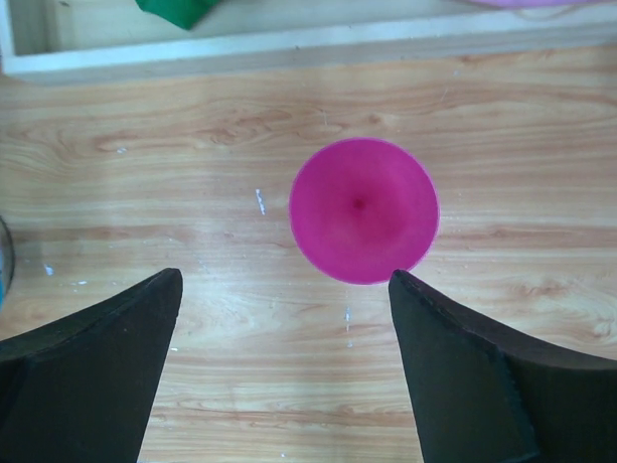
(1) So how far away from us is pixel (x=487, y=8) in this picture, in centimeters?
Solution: approximately 34 centimeters
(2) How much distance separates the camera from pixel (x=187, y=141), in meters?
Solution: approximately 0.39 meters
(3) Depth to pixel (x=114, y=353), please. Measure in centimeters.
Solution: approximately 10 centimeters
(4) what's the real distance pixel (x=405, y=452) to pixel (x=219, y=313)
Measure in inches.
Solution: approximately 10 inches
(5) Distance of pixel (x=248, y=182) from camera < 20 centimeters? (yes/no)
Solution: no
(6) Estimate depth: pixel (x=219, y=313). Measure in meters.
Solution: approximately 0.41 meters
